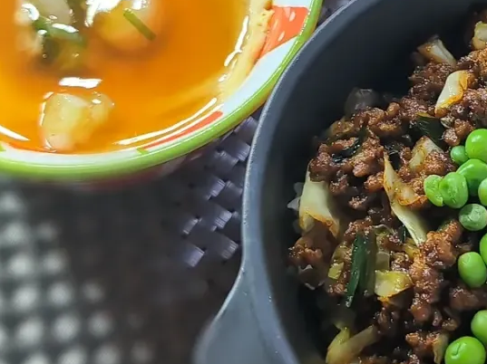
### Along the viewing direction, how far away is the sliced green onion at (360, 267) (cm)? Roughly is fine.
34 centimeters, roughly.

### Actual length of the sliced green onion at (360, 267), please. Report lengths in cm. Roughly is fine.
Somewhere around 2 centimeters.

